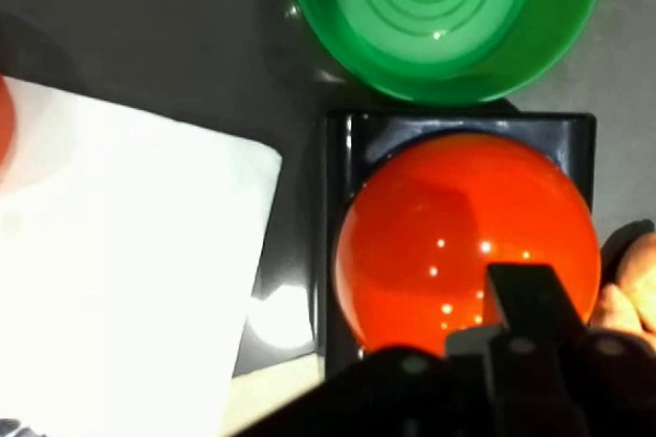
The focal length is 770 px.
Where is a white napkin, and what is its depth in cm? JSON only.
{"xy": [63, 284], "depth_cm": 32.8}
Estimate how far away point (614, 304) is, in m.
0.333
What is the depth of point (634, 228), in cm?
36.1
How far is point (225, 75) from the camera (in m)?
0.325
